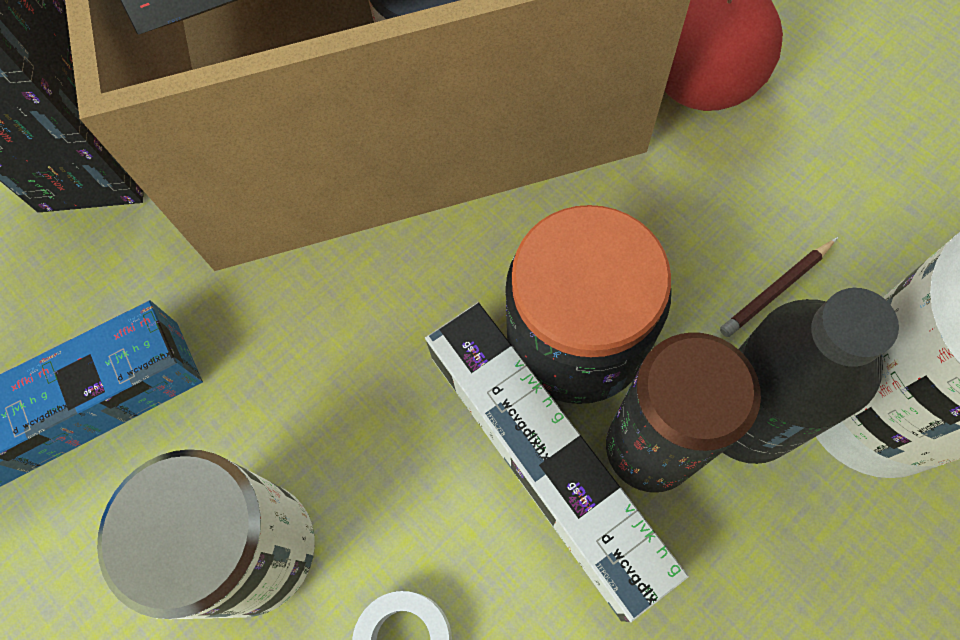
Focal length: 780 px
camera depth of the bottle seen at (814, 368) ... 33.6 cm.
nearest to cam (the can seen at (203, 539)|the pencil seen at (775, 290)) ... The can.
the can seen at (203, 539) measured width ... 7.2 cm.
